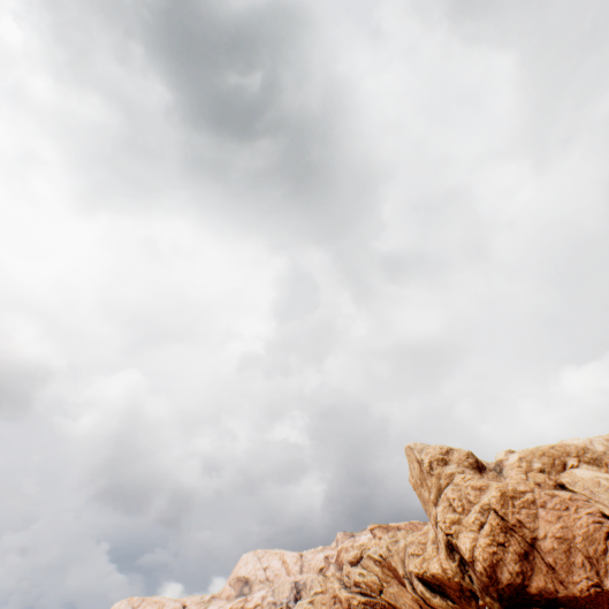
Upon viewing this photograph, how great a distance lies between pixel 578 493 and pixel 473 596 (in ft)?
89.7

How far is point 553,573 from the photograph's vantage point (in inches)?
1667

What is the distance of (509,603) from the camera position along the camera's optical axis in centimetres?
4501

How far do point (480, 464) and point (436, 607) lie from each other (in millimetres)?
26399

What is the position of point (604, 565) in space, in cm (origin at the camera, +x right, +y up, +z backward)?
(3371, -2920, -4058)

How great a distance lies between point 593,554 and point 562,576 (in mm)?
4318

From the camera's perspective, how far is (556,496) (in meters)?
47.5

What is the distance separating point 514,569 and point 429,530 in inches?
1203

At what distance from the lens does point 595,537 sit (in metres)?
42.3

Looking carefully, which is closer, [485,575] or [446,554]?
[485,575]

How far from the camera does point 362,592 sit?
7983cm

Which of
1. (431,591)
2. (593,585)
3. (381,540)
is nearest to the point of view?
(593,585)

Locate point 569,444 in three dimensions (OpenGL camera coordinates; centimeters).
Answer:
(4354, -2302, -5922)

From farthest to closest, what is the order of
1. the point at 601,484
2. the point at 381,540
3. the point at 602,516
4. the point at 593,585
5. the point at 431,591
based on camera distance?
the point at 381,540 → the point at 431,591 → the point at 601,484 → the point at 602,516 → the point at 593,585

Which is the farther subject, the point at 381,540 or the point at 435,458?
the point at 381,540

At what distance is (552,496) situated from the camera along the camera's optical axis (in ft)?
156

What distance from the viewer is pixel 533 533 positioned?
44641 mm

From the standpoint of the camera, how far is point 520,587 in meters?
43.6

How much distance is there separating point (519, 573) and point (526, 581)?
0.94 m

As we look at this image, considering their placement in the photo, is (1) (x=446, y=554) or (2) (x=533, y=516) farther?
(1) (x=446, y=554)

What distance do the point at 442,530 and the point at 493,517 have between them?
7.47 meters

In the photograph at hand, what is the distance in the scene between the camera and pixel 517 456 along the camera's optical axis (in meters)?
60.3

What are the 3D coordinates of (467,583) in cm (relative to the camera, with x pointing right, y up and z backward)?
(2211, -3734, -4943)
